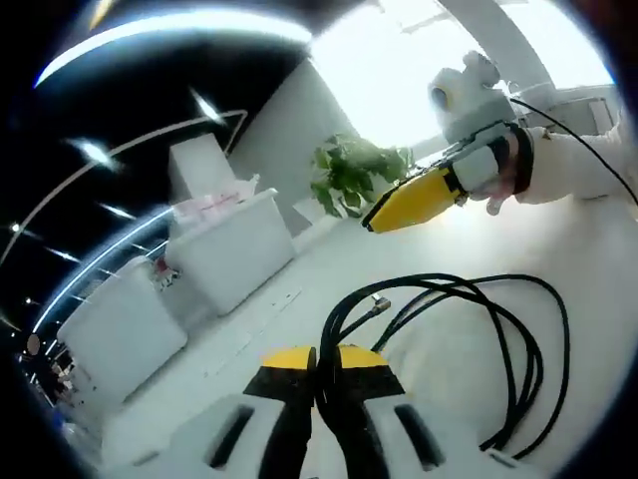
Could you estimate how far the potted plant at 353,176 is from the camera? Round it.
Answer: 71 cm
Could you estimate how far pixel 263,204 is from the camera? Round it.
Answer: 64 cm
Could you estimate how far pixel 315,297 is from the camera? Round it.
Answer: 35 cm
